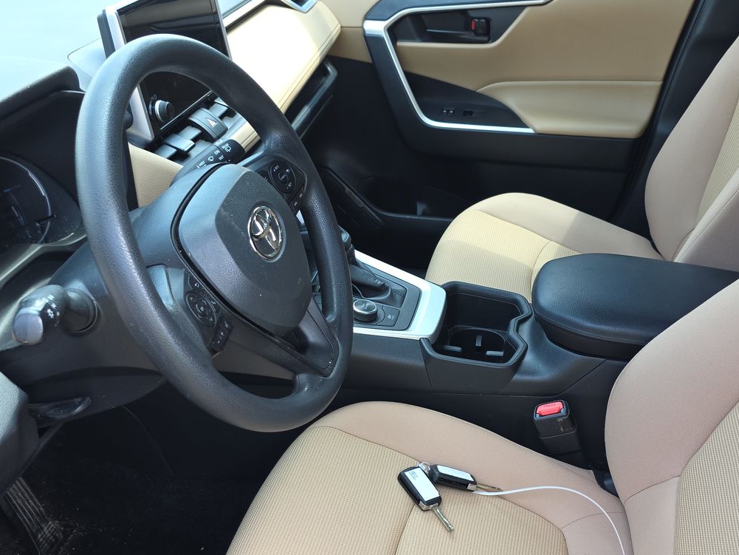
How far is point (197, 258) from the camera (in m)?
0.695
